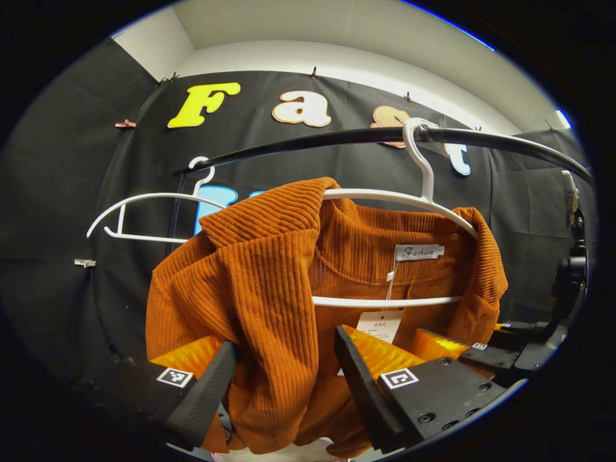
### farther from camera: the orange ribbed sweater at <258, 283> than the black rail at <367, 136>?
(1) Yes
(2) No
2

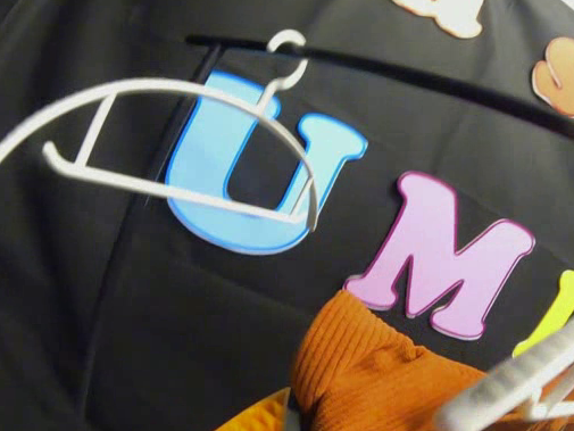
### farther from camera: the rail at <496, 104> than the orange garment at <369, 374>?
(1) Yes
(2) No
1

